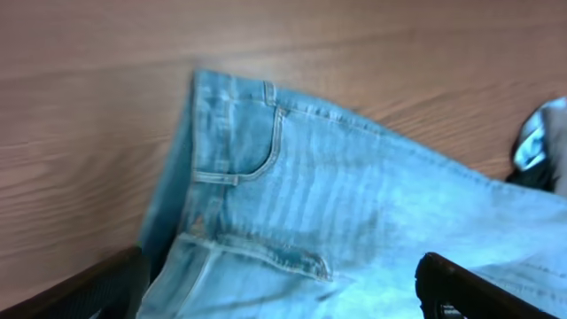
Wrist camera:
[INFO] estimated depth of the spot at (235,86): 34 centimetres
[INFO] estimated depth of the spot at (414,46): 42 centimetres
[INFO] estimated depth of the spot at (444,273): 8 centimetres
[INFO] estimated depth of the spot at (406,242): 42 centimetres
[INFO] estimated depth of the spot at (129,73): 31 centimetres
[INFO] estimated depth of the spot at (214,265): 34 centimetres
